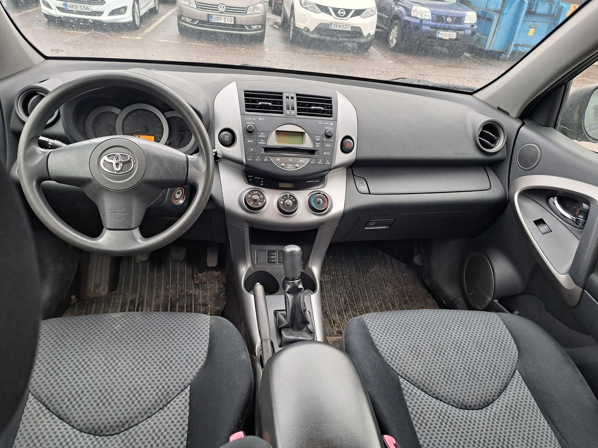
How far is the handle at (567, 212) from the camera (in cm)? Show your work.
Edge pixels: (548, 200), (587, 217)
Real span ~ 10.5 cm
Apparent span = sqrt((587 - 548)**2 + (217 - 200)**2) = 43 px
Focal length ~ 410 px
Distance = focal length * real span / apparent span = 410 * 10.5 / 43 = 100.1 cm
